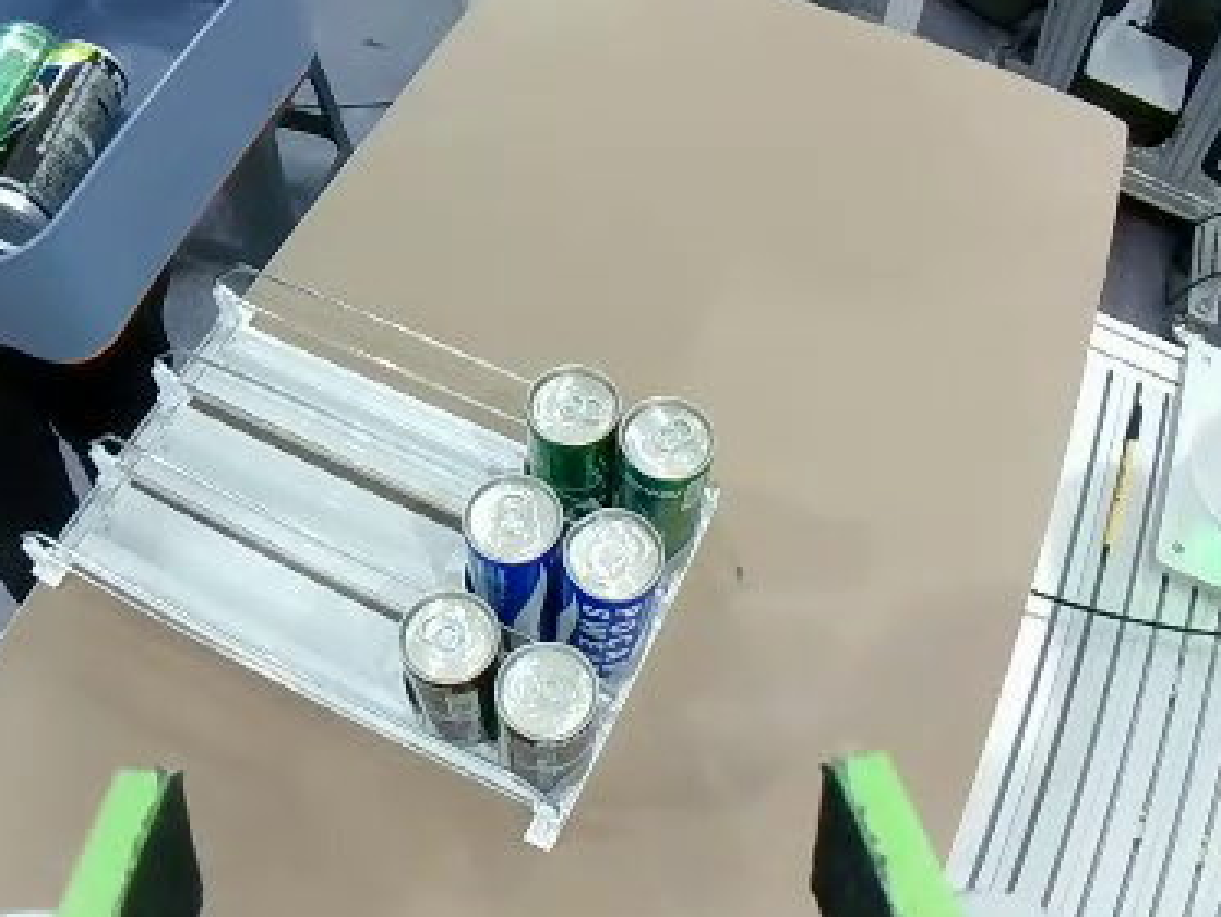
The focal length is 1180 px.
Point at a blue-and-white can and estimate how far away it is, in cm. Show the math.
Location: (515, 515)
Edge pixels: (469, 558), (558, 558)
Apparent span = 558 − 469 = 89 px
Actual span ≈ 4.5 cm
Distance from the camera = focal length × actual span / apparent span = 1180 × 4.5 / 89 = 59.7 cm
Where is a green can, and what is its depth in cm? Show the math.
Location: (669, 440)
Edge pixels: (623, 476), (708, 476)
Apparent span = 708 − 623 = 85 px
Actual span ≈ 4.5 cm
Distance from the camera = focal length × actual span / apparent span = 1180 × 4.5 / 85 = 62.5 cm
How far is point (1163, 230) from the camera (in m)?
2.034
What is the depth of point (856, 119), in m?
0.950
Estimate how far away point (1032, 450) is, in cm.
78.1
